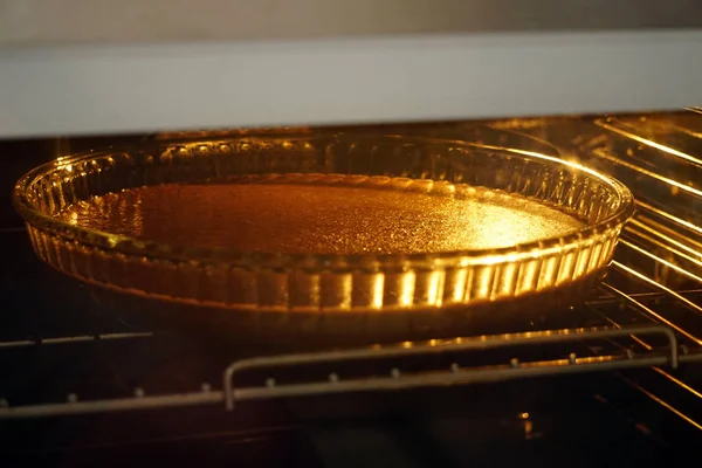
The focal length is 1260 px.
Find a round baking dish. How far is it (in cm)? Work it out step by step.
Position in the image: (323, 274)
Edge pixels: (28, 227), (613, 246)
Apparent span = sqrt((613 - 28)^2 + (246 - 227)^2) = 585 px
Actual span ≈ 26.5 cm
Distance = focal length * actual span / apparent span = 1260 * 26.5 / 585 = 57.1 cm
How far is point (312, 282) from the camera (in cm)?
54.4
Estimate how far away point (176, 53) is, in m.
0.448
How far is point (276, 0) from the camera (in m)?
0.449
